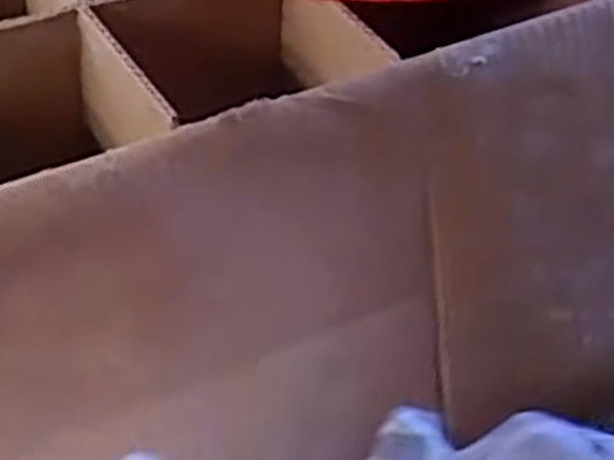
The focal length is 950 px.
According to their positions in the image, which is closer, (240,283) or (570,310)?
(240,283)

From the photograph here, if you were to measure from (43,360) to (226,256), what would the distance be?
0.08 m

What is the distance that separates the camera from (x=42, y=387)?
37.3 centimetres

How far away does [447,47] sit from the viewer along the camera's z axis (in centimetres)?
40.3

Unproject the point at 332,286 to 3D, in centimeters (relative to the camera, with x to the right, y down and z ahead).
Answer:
(1.1, 2.5, 42.7)

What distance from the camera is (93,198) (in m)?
0.35

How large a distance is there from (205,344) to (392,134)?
11.8cm

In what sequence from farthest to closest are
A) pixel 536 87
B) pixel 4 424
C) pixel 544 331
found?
pixel 544 331 → pixel 536 87 → pixel 4 424

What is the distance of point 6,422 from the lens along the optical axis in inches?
14.65

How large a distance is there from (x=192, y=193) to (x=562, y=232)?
196mm

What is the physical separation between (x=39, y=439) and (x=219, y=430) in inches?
3.18

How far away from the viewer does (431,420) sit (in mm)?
438

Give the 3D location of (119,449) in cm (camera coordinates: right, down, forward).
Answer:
(-7.8, 9.1, 39.9)

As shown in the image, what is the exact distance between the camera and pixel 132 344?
382mm

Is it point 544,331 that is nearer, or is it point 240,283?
point 240,283

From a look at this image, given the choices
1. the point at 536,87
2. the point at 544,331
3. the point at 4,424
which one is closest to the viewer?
the point at 4,424

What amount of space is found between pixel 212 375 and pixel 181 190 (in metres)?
0.09

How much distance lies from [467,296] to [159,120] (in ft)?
0.56

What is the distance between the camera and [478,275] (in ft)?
1.51

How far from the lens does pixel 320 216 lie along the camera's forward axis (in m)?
0.41

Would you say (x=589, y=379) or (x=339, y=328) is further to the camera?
(x=589, y=379)

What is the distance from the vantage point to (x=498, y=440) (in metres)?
0.36

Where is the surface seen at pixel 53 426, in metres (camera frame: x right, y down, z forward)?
(-0.102, 0.079, 0.381)
